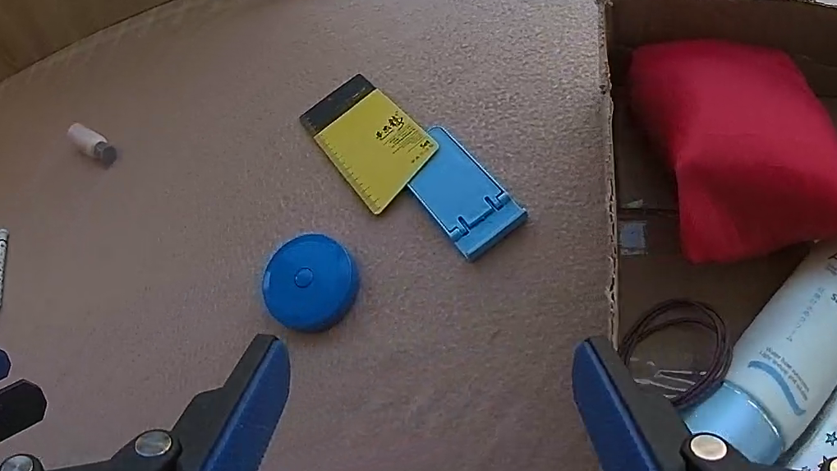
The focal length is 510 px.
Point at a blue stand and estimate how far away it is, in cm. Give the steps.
Location: (467, 204)
Opposite edges: (432, 218), (485, 167)
Span in pixels = √((485 − 432)² + (218 − 167)²) = 74 px
True span ≈ 3.7 cm
Distance = focal length × true span / span in pixels = 510 × 3.7 / 74 = 25.5 cm
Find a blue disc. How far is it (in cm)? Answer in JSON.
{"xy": [310, 281], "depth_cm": 24.2}
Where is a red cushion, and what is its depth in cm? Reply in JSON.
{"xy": [750, 146], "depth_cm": 16.9}
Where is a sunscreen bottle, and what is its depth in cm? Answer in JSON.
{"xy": [807, 339], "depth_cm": 15.0}
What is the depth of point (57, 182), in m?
0.36
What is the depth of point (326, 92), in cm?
32.0
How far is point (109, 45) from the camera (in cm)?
45.7
